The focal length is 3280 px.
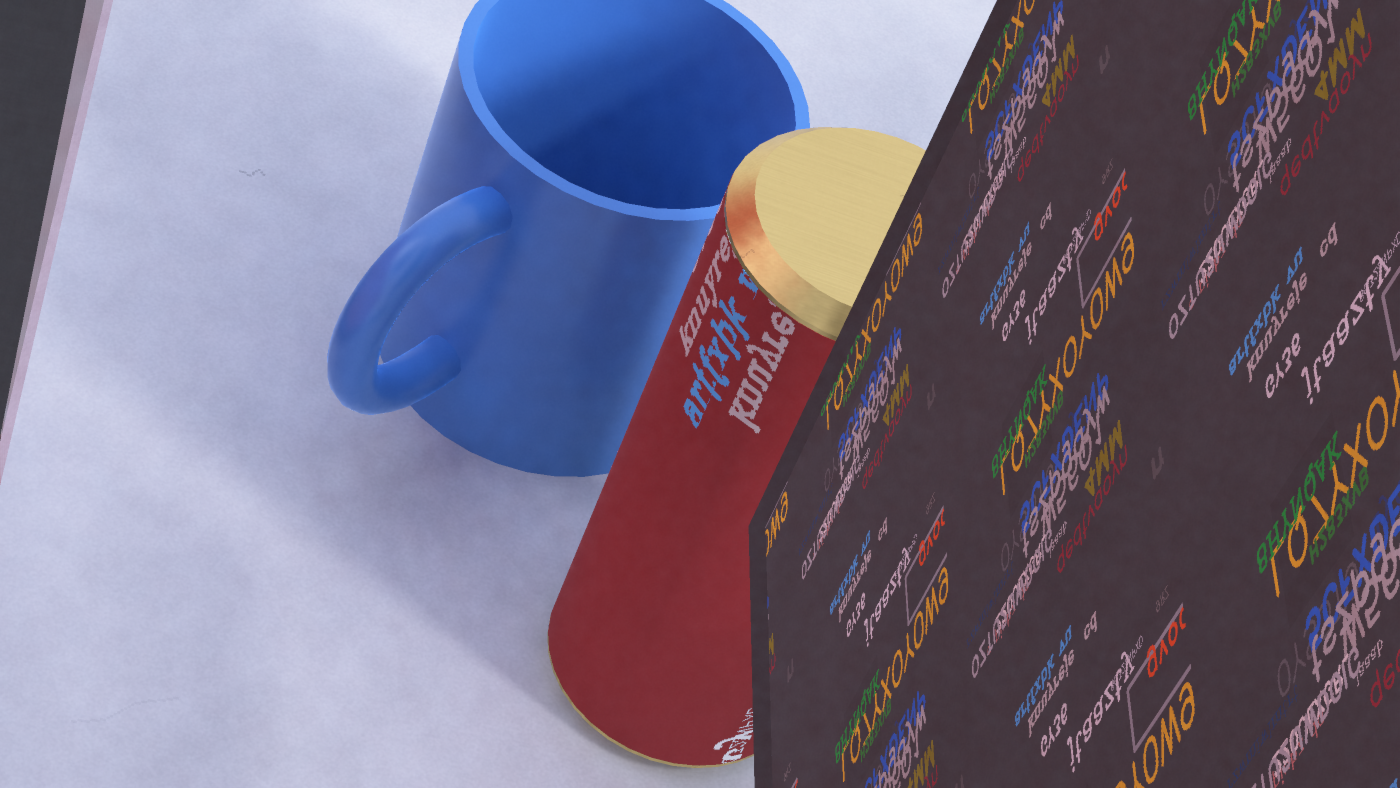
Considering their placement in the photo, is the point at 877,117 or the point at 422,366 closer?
the point at 422,366

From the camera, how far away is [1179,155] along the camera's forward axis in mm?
387

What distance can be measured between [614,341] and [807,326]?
0.110 metres

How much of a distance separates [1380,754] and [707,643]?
1.037 ft

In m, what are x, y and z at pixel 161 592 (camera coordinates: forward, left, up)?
(0.641, 0.105, -0.039)

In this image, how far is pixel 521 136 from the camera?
0.707 metres

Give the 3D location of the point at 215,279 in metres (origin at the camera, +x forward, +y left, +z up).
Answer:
(0.698, 0.103, 0.024)

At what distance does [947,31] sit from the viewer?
2.690 ft

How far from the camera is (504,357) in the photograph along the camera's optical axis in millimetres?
664

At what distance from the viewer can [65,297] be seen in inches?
26.88

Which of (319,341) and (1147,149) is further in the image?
(319,341)

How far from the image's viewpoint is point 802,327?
0.553 metres

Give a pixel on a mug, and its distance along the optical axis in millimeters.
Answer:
(545, 248), 641 millimeters

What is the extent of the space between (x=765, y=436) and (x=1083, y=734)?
19.6cm

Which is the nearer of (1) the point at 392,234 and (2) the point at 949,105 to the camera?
(2) the point at 949,105

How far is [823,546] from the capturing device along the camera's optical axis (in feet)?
1.678

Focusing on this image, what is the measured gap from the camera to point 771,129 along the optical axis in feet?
2.217

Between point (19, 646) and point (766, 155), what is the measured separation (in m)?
0.175
